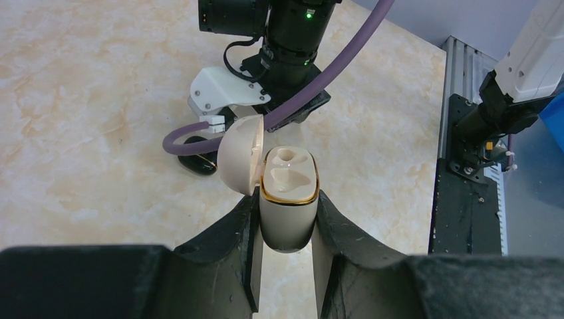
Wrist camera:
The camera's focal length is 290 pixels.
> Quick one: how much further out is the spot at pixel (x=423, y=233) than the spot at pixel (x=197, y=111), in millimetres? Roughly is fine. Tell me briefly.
Looks like 112 mm.
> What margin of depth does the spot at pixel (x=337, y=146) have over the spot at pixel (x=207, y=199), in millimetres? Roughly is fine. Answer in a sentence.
Depth difference is 96 mm.
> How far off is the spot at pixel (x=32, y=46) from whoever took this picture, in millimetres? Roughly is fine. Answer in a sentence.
That's 384 mm.
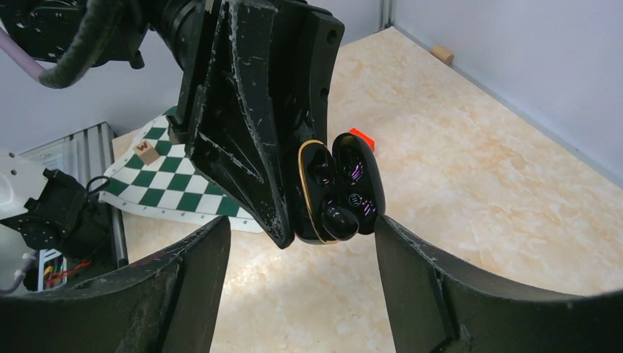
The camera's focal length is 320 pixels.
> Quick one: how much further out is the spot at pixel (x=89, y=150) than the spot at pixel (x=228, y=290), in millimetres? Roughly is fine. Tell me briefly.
Looks like 203 mm.
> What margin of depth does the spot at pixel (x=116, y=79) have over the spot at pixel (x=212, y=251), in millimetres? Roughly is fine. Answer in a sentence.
Depth difference is 530 mm.
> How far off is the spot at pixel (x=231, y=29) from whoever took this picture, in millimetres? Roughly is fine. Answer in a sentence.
That's 141 mm.
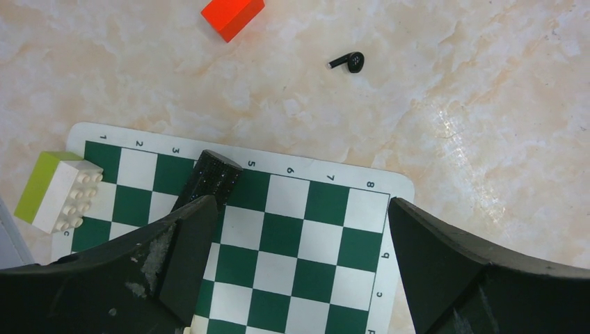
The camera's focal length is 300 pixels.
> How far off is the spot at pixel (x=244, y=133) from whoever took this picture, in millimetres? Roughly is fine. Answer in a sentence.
That's 283 mm.
